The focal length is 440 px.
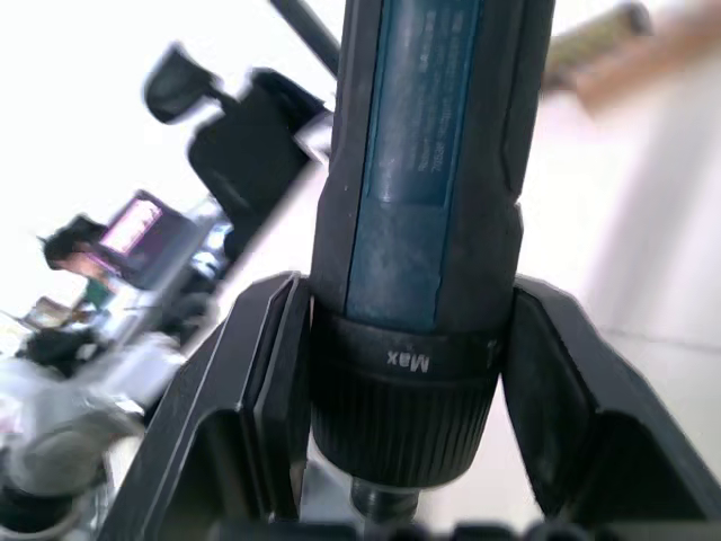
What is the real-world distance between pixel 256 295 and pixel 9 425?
1.119 feet

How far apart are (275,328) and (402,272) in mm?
22

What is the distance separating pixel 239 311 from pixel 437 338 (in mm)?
33

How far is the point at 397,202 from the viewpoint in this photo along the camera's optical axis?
0.228 feet

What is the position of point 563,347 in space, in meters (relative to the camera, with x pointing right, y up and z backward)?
(0.030, -0.012, -0.065)

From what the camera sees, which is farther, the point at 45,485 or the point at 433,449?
the point at 45,485

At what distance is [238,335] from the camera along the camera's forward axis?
2.64 inches

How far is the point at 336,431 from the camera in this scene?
0.080 metres

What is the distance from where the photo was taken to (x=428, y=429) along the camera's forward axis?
0.077 meters

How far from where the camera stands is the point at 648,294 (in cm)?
26.8

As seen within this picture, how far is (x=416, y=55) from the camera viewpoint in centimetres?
6.6

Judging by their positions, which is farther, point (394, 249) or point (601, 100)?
point (601, 100)

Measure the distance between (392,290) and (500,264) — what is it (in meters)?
0.019

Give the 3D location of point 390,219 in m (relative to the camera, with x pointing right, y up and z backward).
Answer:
(0.004, 0.008, -0.070)

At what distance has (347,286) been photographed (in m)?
0.074

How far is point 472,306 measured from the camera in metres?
0.073

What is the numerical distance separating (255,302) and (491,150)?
0.152 feet

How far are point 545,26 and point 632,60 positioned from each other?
0.409 meters

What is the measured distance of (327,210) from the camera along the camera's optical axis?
7.5cm

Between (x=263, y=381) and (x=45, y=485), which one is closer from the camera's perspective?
(x=263, y=381)

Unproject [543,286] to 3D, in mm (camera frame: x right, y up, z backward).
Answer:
(33, -3, -81)
